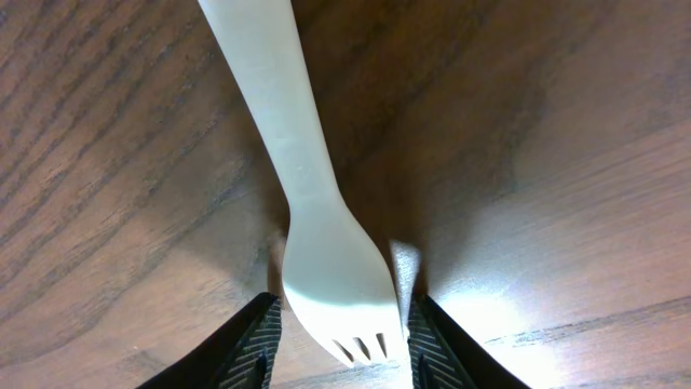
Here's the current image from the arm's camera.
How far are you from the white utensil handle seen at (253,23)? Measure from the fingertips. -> 7.5 centimetres
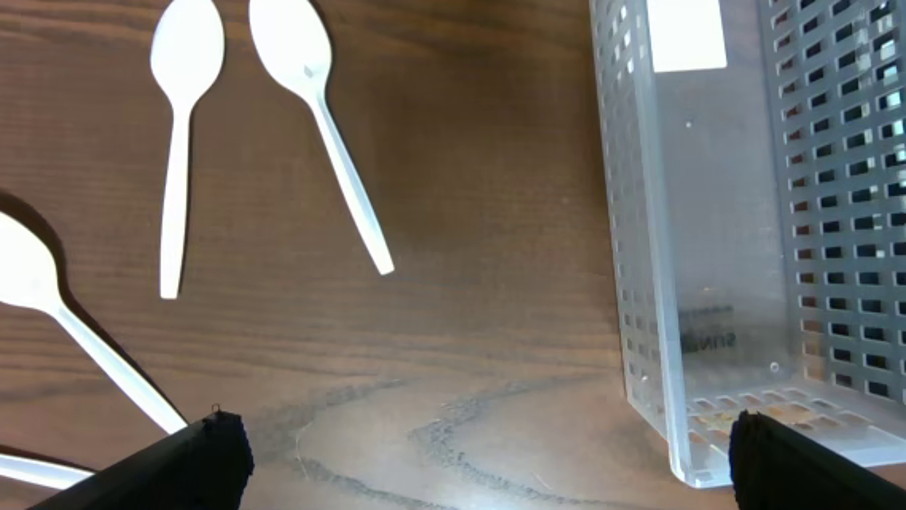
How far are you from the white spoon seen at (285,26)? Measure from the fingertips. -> 27.2 centimetres
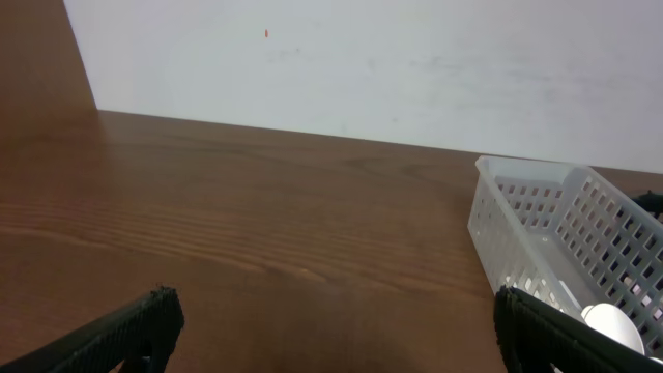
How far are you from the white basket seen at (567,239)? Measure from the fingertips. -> 39.4 centimetres
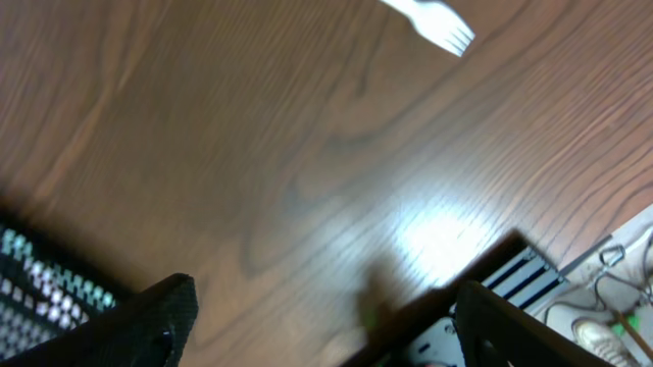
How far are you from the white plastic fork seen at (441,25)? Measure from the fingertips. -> 26.0 centimetres
